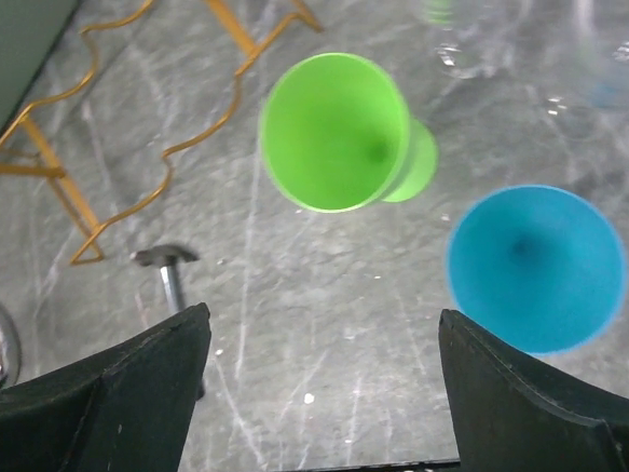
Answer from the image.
**Question:** If the arm reached for the image centre instead of the blue bowl @ (535, 261), which way would it be off from the blue bowl @ (535, 261), left or right?
**Answer:** left

**Question:** Where would the blue bowl @ (535, 261) land, top or bottom, once the image is given a quarter-turn counterclockwise?
**Answer:** top

